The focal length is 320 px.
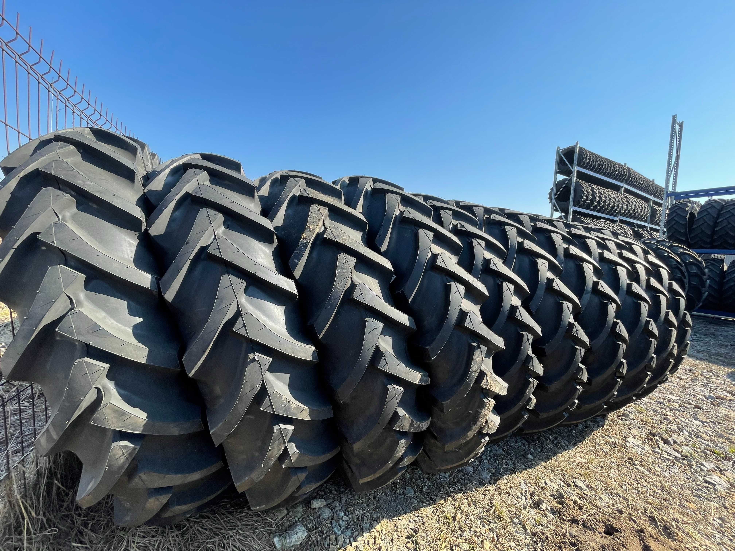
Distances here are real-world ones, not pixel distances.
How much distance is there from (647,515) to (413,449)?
107 cm

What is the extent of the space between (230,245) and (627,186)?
15.8 metres

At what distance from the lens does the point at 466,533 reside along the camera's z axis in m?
1.20

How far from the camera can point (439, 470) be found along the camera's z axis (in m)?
1.30

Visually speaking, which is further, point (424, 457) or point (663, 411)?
point (663, 411)

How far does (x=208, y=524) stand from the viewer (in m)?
1.10

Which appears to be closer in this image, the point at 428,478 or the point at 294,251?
the point at 294,251

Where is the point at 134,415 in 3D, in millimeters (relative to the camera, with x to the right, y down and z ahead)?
(-581, 350, 811)

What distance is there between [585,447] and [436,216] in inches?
59.2

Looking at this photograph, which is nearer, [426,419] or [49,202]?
[49,202]

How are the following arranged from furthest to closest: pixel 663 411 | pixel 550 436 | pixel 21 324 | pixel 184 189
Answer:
pixel 663 411
pixel 550 436
pixel 184 189
pixel 21 324

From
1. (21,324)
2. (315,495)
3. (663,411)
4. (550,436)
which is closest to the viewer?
(21,324)

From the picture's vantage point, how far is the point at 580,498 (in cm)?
141

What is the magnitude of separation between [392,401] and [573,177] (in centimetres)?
1171

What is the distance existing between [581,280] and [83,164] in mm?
2119

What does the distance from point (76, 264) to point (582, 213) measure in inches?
493

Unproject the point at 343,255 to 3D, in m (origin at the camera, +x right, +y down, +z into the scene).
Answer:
(-0.08, -0.07, 1.07)

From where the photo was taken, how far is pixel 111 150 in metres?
1.10

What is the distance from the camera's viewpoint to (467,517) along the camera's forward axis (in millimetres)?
1263

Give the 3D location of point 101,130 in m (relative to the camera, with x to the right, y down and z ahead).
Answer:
(-0.97, -0.53, 1.18)

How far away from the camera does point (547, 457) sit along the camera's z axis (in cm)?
166

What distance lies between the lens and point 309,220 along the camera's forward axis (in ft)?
3.68

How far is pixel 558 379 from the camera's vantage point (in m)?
1.48
